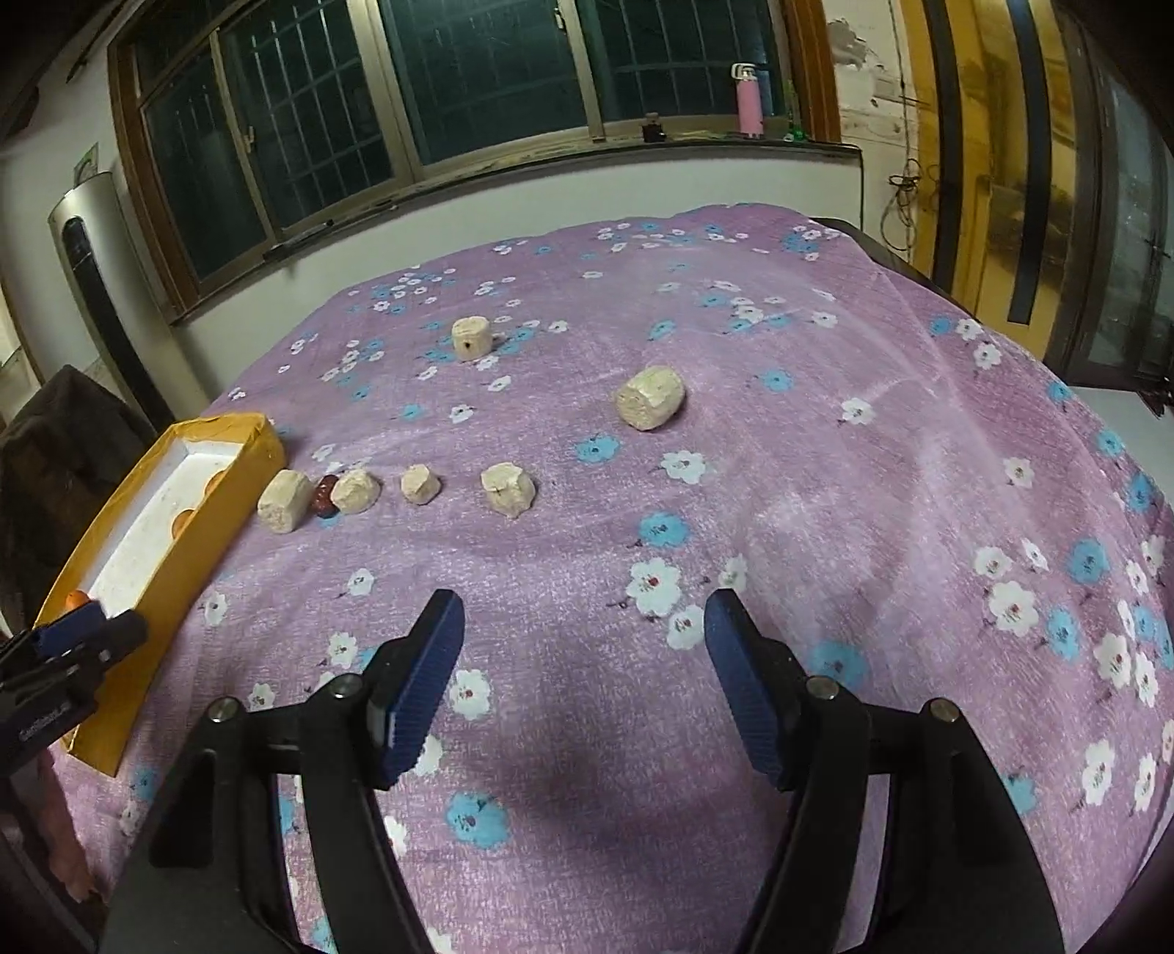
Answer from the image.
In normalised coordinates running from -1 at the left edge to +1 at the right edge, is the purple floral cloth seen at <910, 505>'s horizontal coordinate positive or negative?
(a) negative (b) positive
b
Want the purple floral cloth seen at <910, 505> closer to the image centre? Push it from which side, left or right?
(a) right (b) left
a
